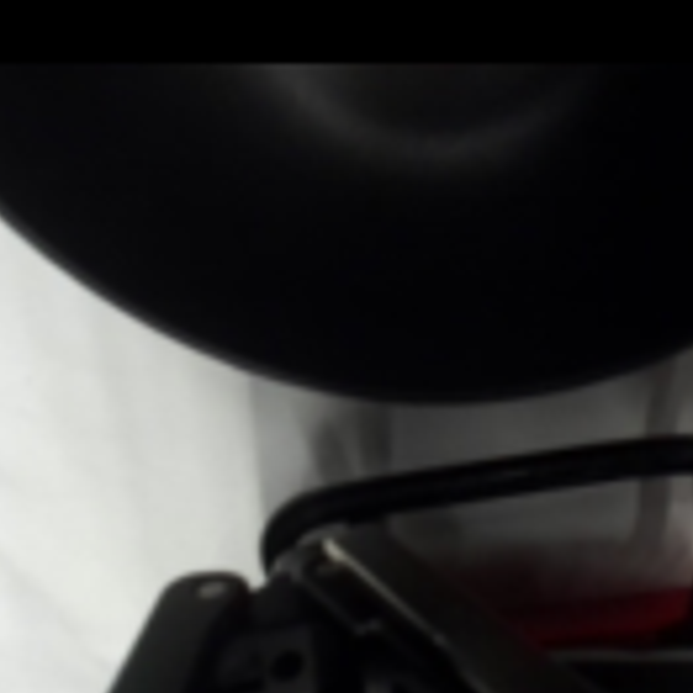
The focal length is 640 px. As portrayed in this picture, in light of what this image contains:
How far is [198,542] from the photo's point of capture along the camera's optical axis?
188mm

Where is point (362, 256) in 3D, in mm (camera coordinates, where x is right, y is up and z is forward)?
(4, 18, 133)

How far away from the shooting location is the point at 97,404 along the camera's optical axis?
18.2 centimetres

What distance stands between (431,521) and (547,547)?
0.113 ft

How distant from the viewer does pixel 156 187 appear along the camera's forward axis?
0.405ft

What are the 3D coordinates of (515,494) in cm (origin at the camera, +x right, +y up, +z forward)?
(4.5, -3.9, 16.2)

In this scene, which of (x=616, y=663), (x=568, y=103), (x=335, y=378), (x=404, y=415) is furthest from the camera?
(x=404, y=415)

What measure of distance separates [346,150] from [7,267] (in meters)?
0.091

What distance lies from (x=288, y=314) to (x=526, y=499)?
96 millimetres

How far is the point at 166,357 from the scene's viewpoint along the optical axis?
0.577 ft

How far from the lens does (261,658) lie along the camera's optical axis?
3.95 inches

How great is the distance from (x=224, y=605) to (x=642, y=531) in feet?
0.412

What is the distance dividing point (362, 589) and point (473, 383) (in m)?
0.037

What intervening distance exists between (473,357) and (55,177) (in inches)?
2.83

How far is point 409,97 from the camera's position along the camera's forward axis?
151 mm

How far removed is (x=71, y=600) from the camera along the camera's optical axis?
0.652 feet

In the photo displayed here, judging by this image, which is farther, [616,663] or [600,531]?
[600,531]

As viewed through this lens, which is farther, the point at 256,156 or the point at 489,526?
the point at 489,526

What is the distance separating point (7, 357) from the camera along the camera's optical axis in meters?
0.182

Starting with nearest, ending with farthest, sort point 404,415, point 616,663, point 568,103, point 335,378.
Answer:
point 616,663 → point 335,378 → point 568,103 → point 404,415

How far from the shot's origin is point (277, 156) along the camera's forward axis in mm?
148

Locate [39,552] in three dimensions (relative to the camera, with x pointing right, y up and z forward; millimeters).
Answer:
(-89, -61, 196)

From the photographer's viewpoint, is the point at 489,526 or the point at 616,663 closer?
the point at 616,663
